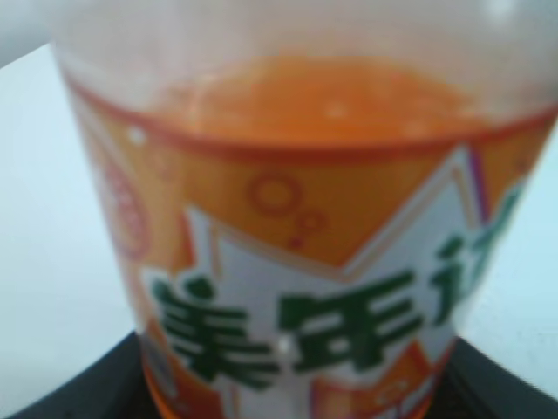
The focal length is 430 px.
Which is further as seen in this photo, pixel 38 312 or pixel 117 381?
pixel 38 312

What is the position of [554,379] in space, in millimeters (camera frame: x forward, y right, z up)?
(190, 122, -81)

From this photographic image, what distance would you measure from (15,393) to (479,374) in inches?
6.98

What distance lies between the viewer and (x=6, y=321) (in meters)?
0.20

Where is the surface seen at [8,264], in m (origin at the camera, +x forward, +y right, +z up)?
(0.222, -0.139, -0.035)

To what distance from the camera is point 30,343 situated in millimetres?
190

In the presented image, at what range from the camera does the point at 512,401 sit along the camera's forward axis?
6.9cm

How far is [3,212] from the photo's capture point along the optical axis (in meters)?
0.25

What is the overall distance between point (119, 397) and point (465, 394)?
58 millimetres

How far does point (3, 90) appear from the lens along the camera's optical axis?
0.36 metres

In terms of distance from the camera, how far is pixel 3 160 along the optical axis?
28.8 centimetres

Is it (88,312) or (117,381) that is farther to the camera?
(88,312)

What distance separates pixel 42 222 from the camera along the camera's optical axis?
24.6 centimetres

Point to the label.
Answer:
(315, 288)

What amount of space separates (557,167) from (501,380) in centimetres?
28.2

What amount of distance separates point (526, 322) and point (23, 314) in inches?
9.40

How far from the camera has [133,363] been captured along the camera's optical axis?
0.273 ft
